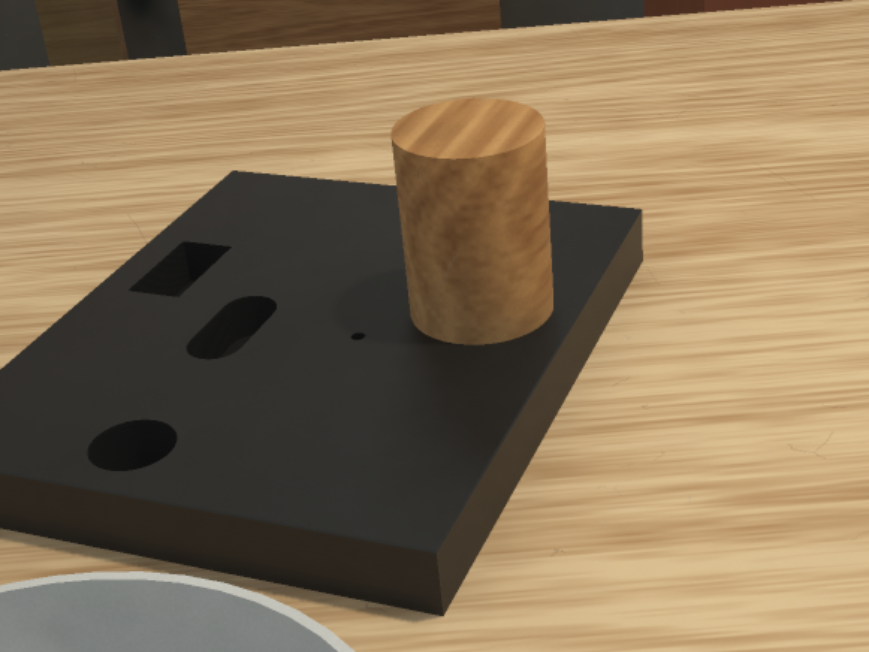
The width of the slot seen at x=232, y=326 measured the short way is 0.7 in.
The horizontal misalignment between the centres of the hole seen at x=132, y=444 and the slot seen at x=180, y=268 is 4.2 in.
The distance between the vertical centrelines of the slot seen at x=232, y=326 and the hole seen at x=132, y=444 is 2.6 in.
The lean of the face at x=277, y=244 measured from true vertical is 90 deg.
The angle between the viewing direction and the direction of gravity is 60 deg.
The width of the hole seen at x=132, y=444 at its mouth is 1.0 in.
